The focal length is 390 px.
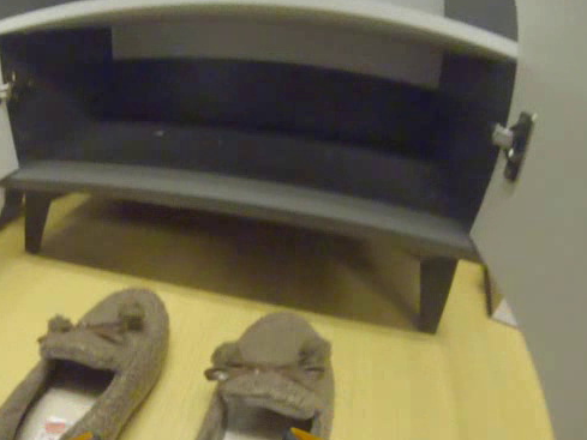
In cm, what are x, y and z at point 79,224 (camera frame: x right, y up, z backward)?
(-26.0, 0.1, -42.7)

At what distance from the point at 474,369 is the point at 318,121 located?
380 mm

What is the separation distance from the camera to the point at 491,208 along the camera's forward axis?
27.4 cm

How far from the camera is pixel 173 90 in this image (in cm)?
50.2

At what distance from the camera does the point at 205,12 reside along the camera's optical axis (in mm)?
266

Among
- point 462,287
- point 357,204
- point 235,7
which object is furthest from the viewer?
point 462,287

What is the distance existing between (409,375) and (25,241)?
0.418 metres

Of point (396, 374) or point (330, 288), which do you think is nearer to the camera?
point (396, 374)

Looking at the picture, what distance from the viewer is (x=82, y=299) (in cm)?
30.5

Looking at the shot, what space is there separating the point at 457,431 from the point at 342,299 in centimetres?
18.2

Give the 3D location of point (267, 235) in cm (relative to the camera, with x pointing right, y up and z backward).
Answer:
(-3.1, -2.1, -46.1)

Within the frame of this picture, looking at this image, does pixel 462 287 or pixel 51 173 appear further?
pixel 462 287

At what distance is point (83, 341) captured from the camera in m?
0.180

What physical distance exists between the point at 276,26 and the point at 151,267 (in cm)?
38.9

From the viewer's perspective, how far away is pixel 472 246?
0.944 feet

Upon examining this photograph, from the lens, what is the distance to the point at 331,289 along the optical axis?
386 millimetres

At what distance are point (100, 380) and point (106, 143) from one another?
0.320 m

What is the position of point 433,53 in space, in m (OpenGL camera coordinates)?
(0.204, 0.259, -0.453)

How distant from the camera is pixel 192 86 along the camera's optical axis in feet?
1.641

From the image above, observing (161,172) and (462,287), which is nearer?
(161,172)

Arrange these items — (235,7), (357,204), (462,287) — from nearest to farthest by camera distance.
(235,7)
(357,204)
(462,287)

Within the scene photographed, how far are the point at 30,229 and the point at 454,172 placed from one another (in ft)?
1.493

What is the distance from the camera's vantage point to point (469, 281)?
1.473 feet
